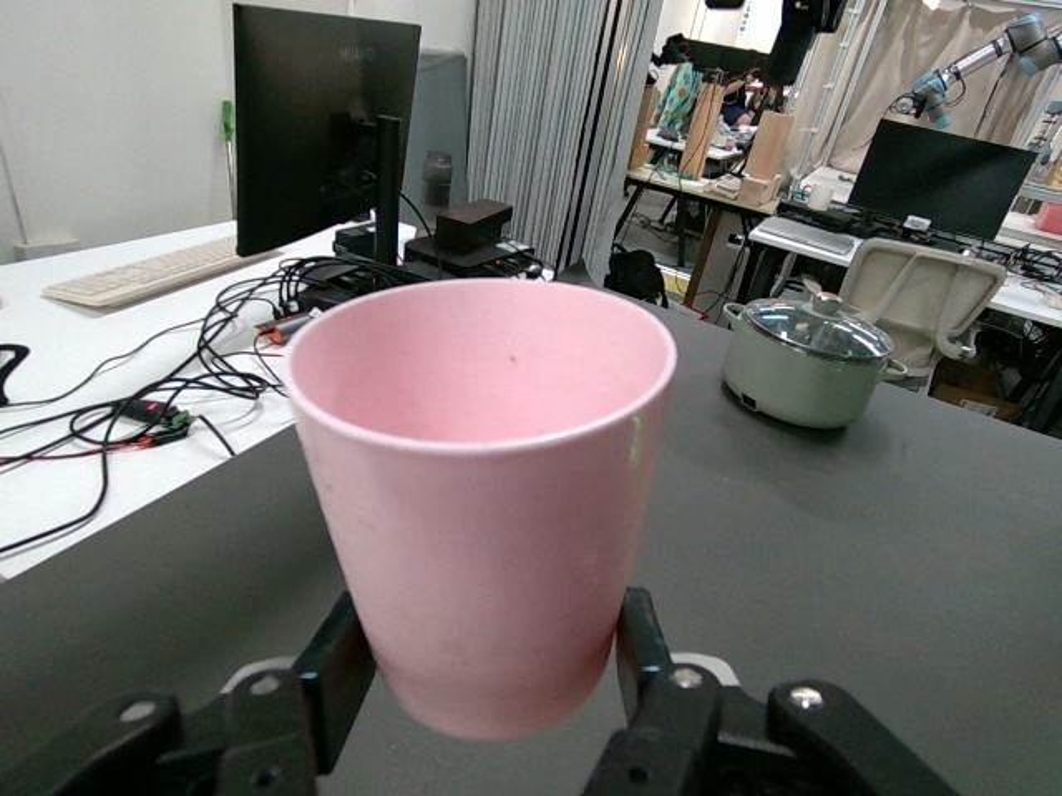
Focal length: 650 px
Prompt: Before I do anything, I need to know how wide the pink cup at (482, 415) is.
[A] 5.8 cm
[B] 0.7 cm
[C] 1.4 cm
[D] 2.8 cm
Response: A

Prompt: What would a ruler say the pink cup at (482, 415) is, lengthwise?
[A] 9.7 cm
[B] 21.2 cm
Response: A

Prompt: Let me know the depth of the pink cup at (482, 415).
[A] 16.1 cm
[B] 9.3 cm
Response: A

